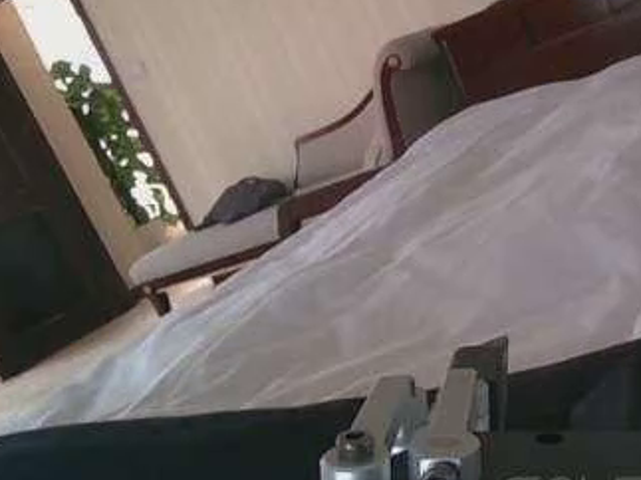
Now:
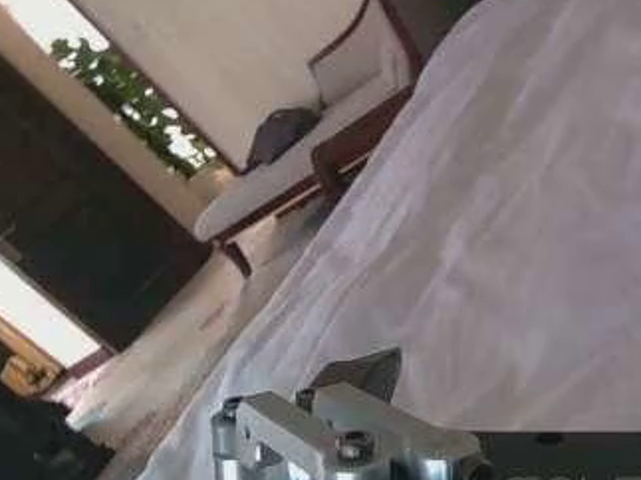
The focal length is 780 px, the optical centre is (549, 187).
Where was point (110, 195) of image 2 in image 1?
[55, 219]
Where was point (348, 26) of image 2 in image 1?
[344, 116]
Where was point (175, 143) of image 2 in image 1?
[137, 189]
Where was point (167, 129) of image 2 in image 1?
[135, 173]
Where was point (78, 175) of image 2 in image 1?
[31, 191]
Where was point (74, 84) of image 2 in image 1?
[61, 105]
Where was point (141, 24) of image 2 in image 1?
[148, 64]
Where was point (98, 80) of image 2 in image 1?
[85, 108]
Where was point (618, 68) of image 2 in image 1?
[592, 145]
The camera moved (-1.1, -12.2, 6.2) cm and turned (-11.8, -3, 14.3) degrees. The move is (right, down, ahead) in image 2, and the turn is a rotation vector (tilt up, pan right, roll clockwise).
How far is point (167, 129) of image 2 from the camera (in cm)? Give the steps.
Same point in image 1: (135, 173)
Lens distortion: small
With the camera's turn undone = (135, 173) rotated by (11.8, 3, -14.3) degrees = (171, 111)
Parallax in y = 111 − 129 = -18 px
Pixels from centre = 111 − 187 = -76 px
Depth = (focal length × move down − pixels from centre × move ahead) ÷ parallax = (780 × (-12.2) − (-76) × 6.2) ÷ (-18) = (-9516 − (-471.2)) ÷ (-18) = -9044.8 ÷ (-18) = 502.5 cm
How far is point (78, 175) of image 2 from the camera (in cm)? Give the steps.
Same point in image 1: (31, 191)
Lens distortion: too large to triangulate
Depth by eye ≈ 465.4 cm
